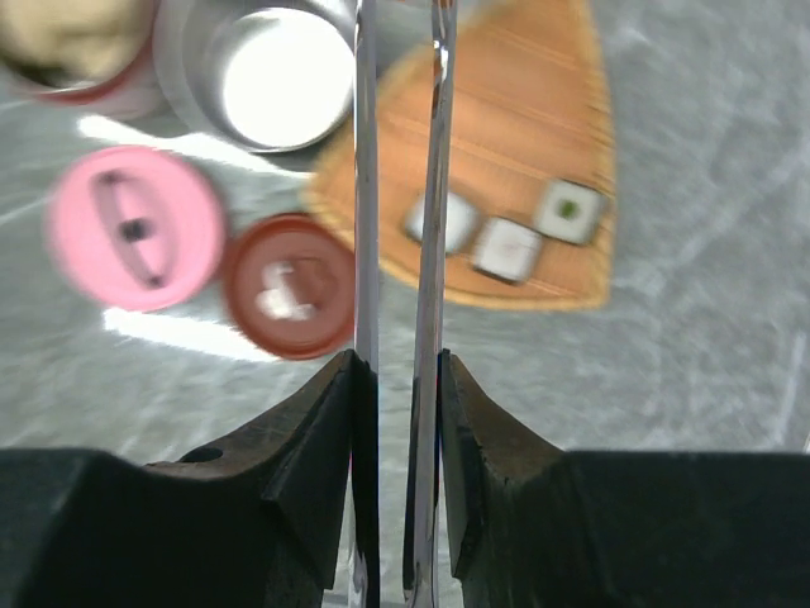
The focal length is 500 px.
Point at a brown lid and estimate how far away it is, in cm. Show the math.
Position in the image: (287, 281)
Edges: (288, 214), (288, 357)
Apparent span = 357 - 214 = 143 px
True span ~ 11.0 cm
Distance = focal length * true span / apparent span = 500 * 11.0 / 143 = 38.5 cm
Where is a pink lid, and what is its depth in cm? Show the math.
Position in the image: (136, 222)
Edges: (54, 196), (219, 261)
Apparent span = sqrt((219 - 54)**2 + (261 - 196)**2) = 177 px
True span ~ 12.6 cm
Distance = focal length * true span / apparent span = 500 * 12.6 / 177 = 35.6 cm
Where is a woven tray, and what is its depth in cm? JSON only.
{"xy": [533, 126], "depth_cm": 36.9}
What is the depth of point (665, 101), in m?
0.386
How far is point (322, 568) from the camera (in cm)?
9.1
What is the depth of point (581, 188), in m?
0.349
